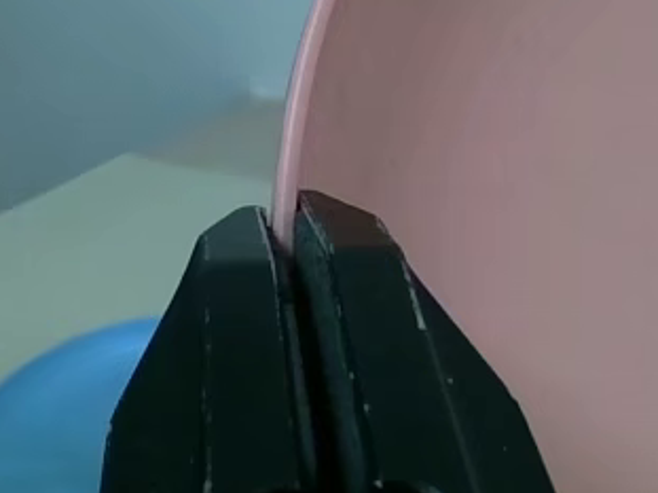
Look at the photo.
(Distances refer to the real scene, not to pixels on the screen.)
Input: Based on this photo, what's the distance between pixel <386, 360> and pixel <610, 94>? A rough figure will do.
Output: 9 centimetres.
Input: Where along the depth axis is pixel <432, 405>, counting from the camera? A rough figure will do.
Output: 7 centimetres.
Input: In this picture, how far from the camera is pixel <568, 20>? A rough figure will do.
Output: 13 centimetres.
